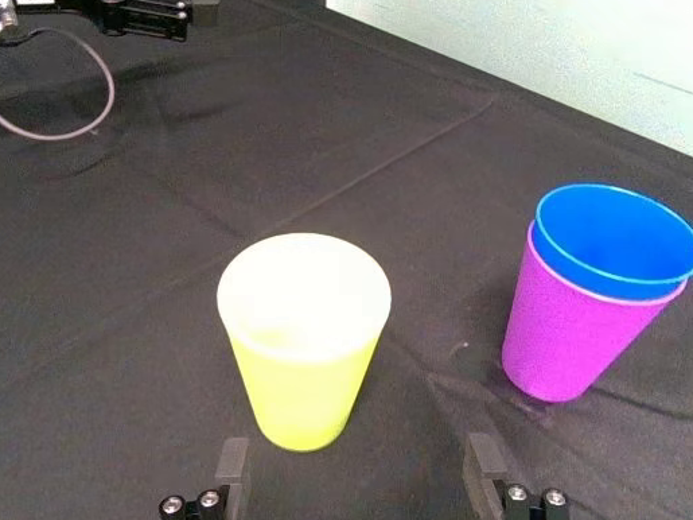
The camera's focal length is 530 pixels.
Between the spot at pixel <516, 497> and the spot at pixel <213, 202>, the one that comes first in depth is the spot at pixel <516, 497>.
Between the spot at pixel <588, 81> and the spot at pixel <102, 503>, the one that comes first in depth is the spot at pixel <102, 503>.
Between the spot at pixel <187, 450> and the spot at pixel <670, 336>, the one that comes first in depth is the spot at pixel <187, 450>.
The distance separating the spot at pixel <187, 450> and the spot at pixel <213, 202> is roughly 18.4 cm.
In this image, the depth of the spot at pixel <209, 461> is roughly 22.8 cm.
The spot at pixel <670, 336> and the spot at pixel <588, 81> sit about 55.4 cm from each other.
Measured in 3D, the distance from the spot at pixel <516, 497> to the spot at pixel <209, 461> is 13.6 cm.
